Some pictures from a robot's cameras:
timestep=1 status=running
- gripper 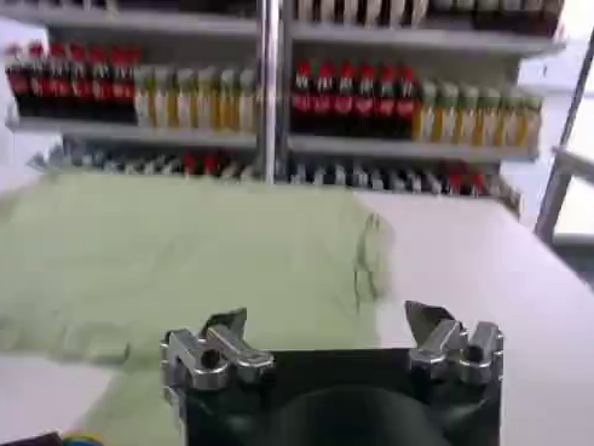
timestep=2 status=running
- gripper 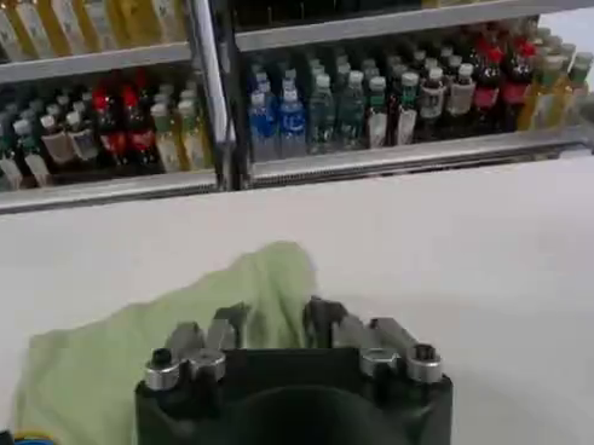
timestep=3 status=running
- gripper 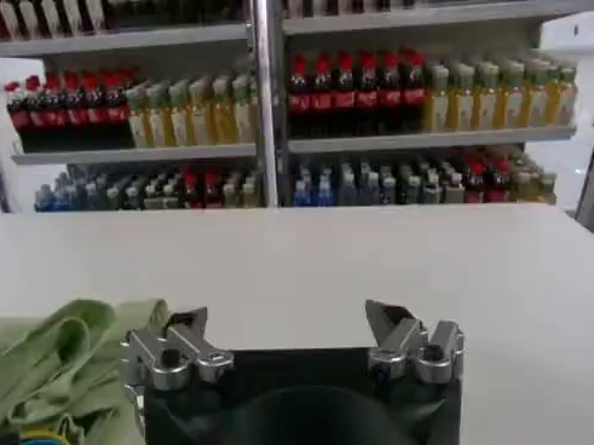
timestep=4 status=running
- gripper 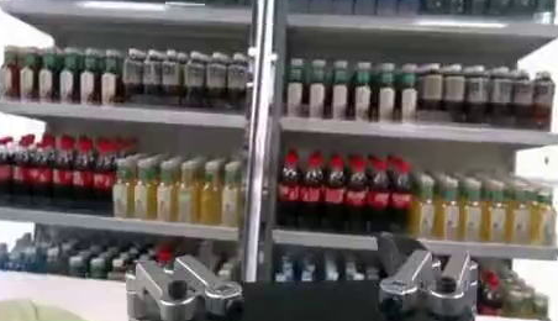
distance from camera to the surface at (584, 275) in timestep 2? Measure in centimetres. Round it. around 25 cm
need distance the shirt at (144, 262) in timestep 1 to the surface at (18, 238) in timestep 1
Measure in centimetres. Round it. around 15 cm
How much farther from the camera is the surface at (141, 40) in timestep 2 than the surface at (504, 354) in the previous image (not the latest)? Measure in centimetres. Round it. 55 cm
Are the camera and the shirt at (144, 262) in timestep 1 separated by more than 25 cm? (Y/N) Y
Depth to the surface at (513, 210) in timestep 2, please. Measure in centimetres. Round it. around 29 cm
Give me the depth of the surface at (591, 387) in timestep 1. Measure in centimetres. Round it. around 28 cm
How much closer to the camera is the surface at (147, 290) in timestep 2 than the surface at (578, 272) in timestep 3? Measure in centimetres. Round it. 21 cm
